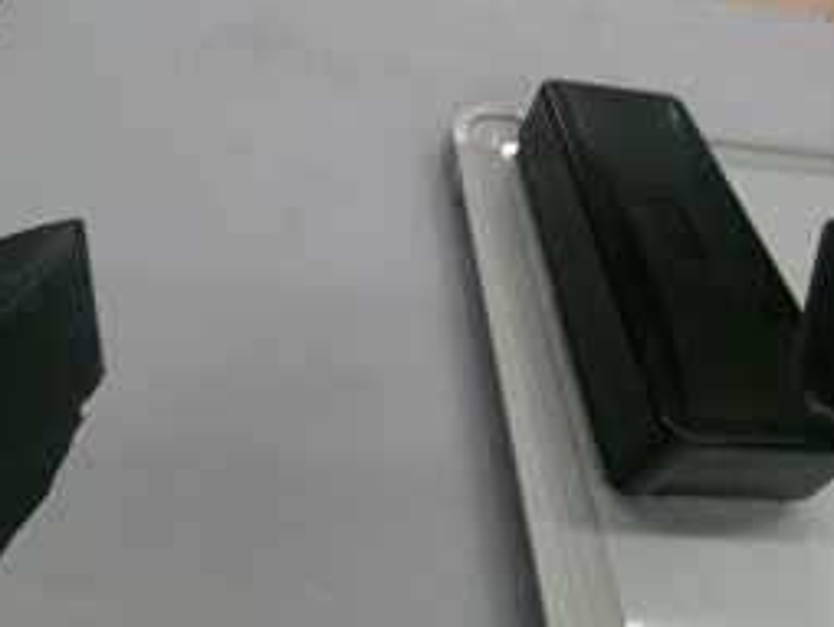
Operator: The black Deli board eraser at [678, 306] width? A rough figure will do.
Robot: 5 cm or so.
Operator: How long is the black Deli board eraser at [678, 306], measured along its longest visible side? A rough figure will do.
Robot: Looks like 12 cm.
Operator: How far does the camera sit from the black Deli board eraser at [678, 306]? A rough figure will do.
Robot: It's roughly 16 cm from the lens.
